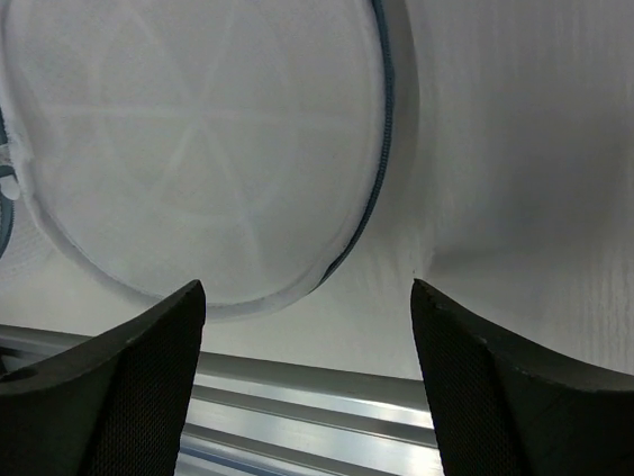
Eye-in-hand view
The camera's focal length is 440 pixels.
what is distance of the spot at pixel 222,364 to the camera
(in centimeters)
22.4
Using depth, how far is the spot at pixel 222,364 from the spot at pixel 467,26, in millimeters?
184
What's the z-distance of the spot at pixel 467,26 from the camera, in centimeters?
12.1
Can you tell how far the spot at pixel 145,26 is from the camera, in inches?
6.7
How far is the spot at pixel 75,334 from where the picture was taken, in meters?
0.283
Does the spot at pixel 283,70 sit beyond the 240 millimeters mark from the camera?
no
